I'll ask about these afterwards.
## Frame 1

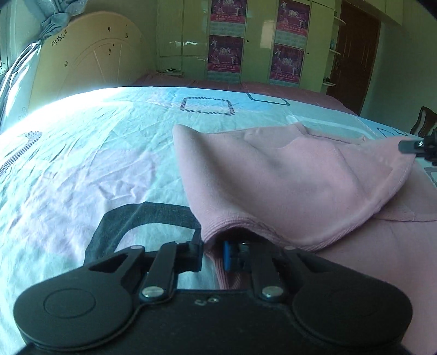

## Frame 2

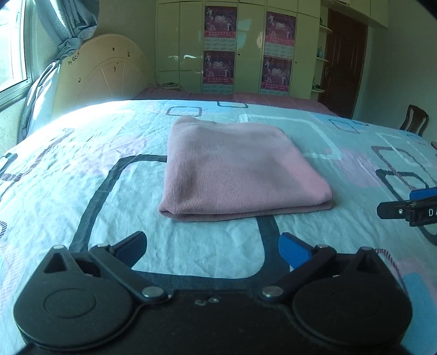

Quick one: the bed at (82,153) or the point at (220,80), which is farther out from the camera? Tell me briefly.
That's the point at (220,80).
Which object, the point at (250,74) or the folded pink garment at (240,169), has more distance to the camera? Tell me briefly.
The point at (250,74).
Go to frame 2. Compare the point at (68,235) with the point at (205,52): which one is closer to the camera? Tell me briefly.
Closer: the point at (68,235)
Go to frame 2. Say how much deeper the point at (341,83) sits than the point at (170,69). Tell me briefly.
By about 34.9 centimeters.
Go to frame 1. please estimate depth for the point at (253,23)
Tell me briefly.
Looks like 169.0 centimeters.
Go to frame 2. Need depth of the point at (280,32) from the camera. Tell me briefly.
That's 187.6 centimeters.
